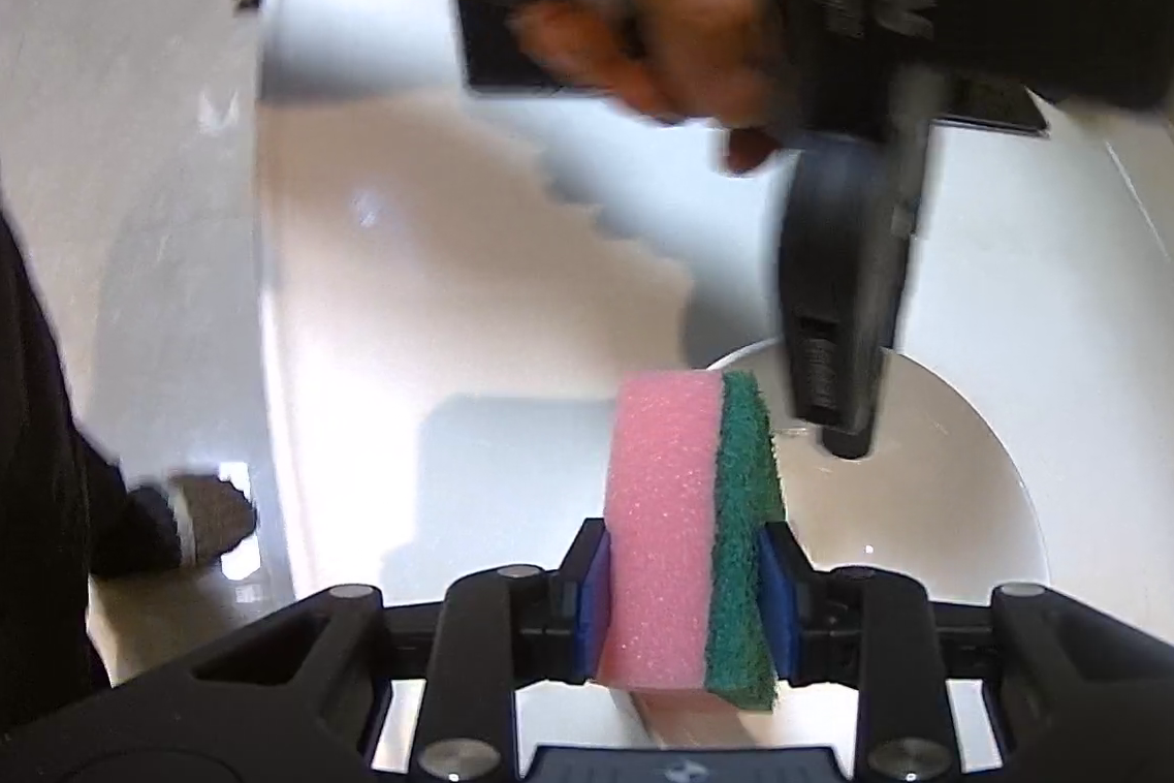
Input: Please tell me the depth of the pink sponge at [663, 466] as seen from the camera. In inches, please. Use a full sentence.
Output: Seen from the camera, the pink sponge at [663, 466] lies at a depth of 5.7 inches.
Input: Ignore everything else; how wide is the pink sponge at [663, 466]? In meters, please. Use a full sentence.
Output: The pink sponge at [663, 466] measures 0.022 meters across.
